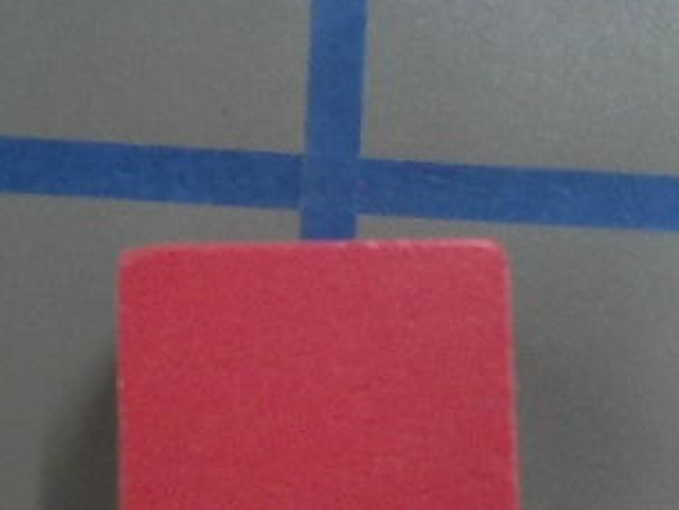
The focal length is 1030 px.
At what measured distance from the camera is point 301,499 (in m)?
0.13

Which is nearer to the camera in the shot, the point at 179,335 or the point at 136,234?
the point at 179,335

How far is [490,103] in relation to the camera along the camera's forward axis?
7.35 inches

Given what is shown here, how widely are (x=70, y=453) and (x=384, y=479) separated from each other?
0.07m

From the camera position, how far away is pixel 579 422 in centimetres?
18.2

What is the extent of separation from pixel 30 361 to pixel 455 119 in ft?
0.28

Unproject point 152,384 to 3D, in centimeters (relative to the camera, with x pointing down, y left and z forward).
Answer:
(1.7, 2.4, 13.1)

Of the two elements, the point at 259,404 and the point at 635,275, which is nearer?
the point at 259,404

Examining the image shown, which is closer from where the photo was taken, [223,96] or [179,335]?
[179,335]

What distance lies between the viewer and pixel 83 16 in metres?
0.18

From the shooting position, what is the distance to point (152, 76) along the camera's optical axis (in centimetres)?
18.4

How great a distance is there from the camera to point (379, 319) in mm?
133

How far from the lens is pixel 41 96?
0.18 meters

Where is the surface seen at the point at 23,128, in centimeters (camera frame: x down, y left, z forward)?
(-2.3, 5.7, 18.1)

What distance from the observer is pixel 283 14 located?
0.611ft

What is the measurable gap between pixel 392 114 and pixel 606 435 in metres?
0.07

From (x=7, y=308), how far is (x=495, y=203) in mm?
88

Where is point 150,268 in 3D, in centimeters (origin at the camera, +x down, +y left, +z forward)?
(0.2, 2.5, 13.2)

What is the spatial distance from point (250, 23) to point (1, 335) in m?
0.07

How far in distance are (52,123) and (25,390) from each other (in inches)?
1.89

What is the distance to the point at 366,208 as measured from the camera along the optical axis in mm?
184
